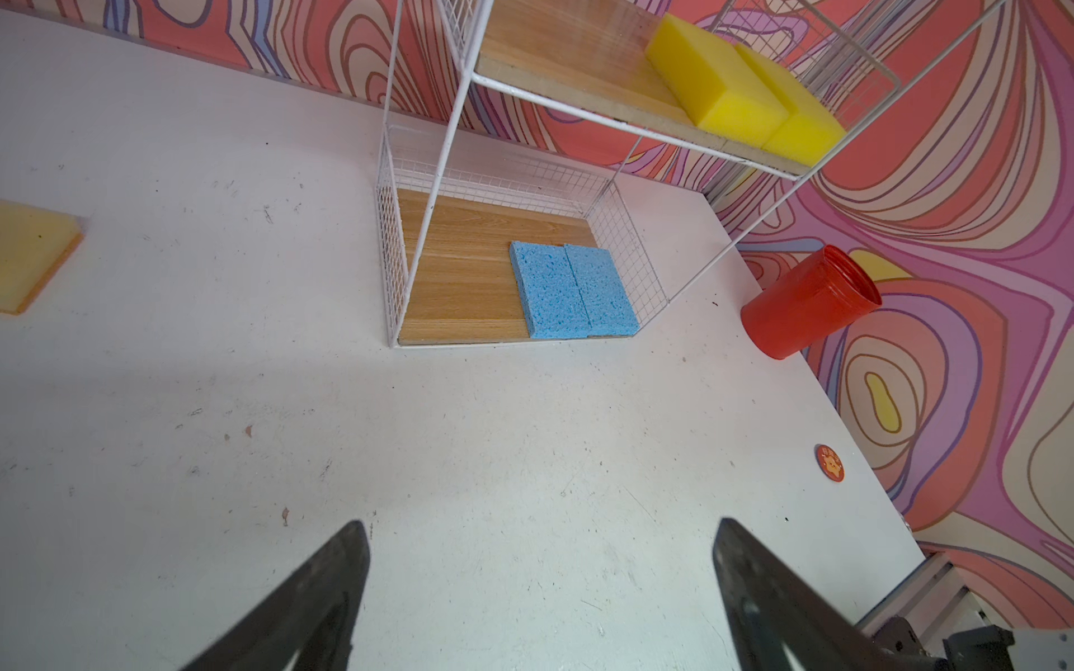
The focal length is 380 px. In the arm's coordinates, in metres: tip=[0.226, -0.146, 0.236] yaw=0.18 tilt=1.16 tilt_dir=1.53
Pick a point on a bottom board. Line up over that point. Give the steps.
Bottom board: at (464, 297)
Going straight down, the gripper lands at: (388, 600)
Offset right in the image: about 0.020 m
Offset up in the image: about 0.248 m
Image right, in the arm's axes = (cos(yaw), sin(yaw)) = (cos(0.18), sin(0.18)) = (0.984, 0.179)
Image up, in the arm's axes = (-sin(yaw), cos(yaw)) = (-0.179, 0.984)
Move = offset right * image right + offset up * image up = 0.020 * (0.984, 0.179) + 0.248 * (-0.179, 0.984) = (-0.025, 0.248) m
Goal = tip + move = (0.226, -0.146) + (-0.025, 0.248) = (0.201, 0.102) m
Distance to move = sqrt((-0.025)^2 + 0.248^2) = 0.249 m
Lined up before the move (within 0.02 m)? 0.249 >= 0.02, so no
